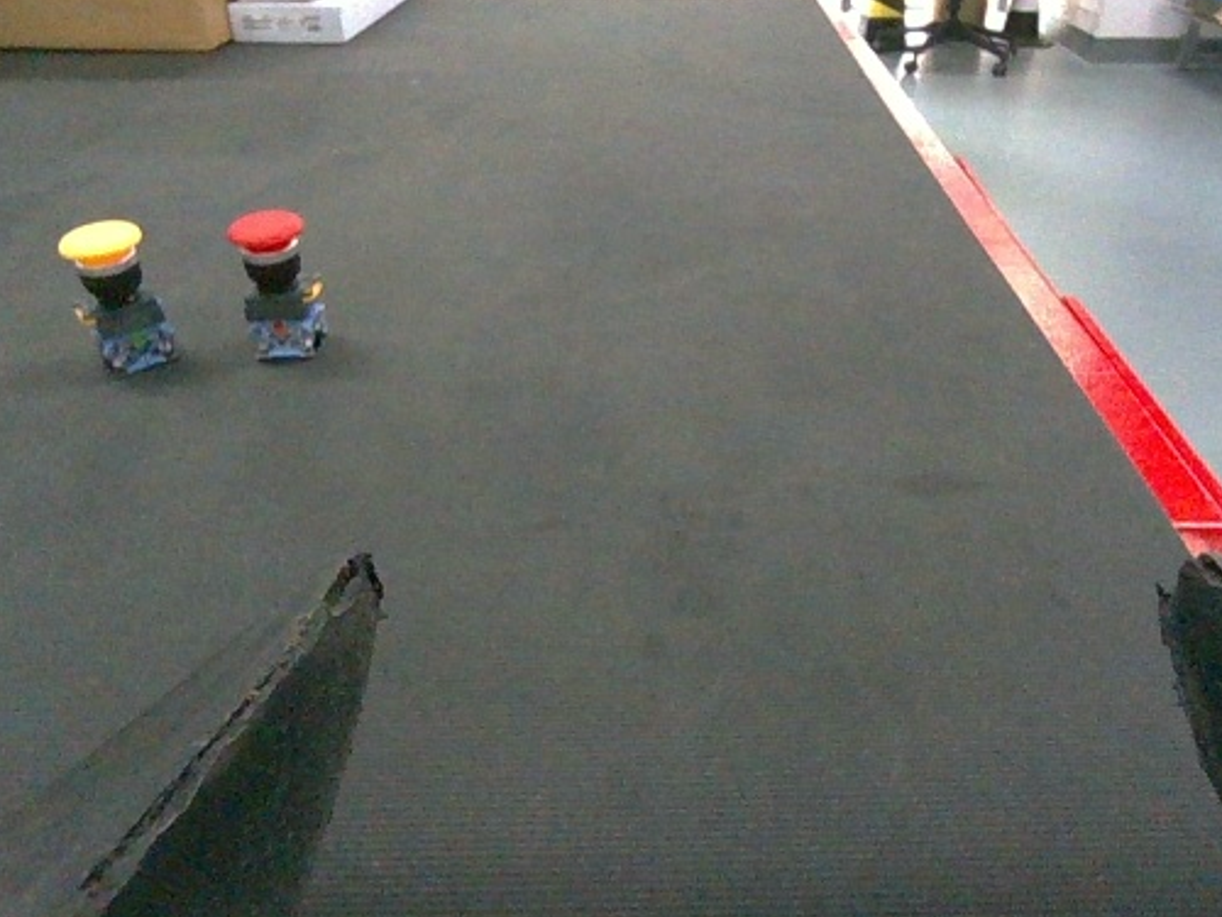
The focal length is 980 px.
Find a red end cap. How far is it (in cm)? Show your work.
Position in the image: (272, 231)
Endpoints: (228, 232), (301, 232)
Size in pixels = 301 − 228 = 73 px
Actual size ≈ 3.8 cm
Distance = focal length × actual size / size in pixels = 980 × 3.8 / 73 = 51.0 cm
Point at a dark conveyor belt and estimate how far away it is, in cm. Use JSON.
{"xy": [766, 548], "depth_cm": 42.8}
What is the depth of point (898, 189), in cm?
80.7
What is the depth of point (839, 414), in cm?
51.8
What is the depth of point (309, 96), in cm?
100.1
